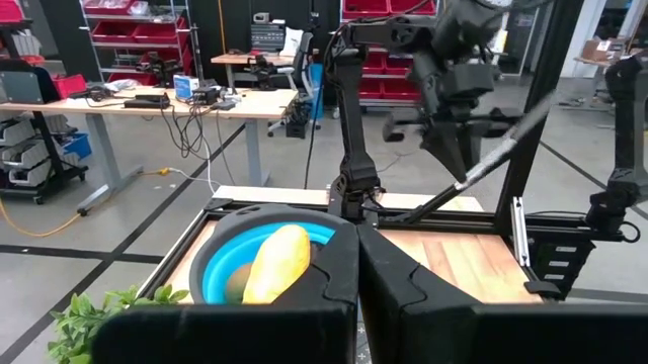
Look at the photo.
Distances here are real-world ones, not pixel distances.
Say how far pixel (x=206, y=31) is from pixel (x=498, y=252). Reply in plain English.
About 5.10m.
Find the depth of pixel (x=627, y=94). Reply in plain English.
0.66m.
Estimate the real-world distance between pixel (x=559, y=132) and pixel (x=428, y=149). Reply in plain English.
My estimate is 4.81m.
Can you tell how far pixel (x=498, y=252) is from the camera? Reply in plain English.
0.74m from the camera.
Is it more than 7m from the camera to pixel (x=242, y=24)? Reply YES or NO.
NO
